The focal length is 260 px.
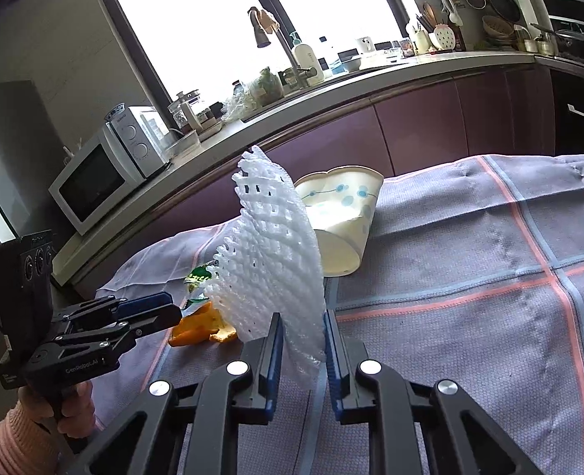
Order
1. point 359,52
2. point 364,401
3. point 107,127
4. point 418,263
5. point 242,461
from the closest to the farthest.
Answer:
point 364,401 < point 242,461 < point 418,263 < point 107,127 < point 359,52

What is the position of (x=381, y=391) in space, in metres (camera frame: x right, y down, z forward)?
(0.026, 0.044, 0.061)

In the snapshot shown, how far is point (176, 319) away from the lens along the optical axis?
0.588 feet

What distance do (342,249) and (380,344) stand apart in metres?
0.067

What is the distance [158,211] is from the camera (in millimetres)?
582

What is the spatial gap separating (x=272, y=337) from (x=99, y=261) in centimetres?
74.9

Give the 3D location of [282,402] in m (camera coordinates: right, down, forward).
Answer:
(-0.007, 0.099, 0.132)

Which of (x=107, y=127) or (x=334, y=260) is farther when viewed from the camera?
(x=107, y=127)

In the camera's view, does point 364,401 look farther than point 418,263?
No

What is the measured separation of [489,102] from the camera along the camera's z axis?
0.627 m

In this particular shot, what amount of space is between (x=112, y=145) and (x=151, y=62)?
65.0 centimetres

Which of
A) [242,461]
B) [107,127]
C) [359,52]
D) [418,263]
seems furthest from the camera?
[359,52]

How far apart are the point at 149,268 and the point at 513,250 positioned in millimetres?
427

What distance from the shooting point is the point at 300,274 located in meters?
0.109

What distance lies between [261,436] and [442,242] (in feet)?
0.599

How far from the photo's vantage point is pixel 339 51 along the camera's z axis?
92.3cm

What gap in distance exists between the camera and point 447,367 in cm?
10.5

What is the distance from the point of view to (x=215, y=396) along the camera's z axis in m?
0.059

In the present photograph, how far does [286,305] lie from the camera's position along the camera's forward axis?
10.8cm

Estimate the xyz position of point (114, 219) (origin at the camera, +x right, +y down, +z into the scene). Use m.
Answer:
(-0.466, -0.056, 0.555)

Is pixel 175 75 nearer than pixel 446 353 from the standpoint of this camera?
No

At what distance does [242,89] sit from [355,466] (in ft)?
3.836

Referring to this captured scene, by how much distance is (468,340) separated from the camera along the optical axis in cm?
10.9
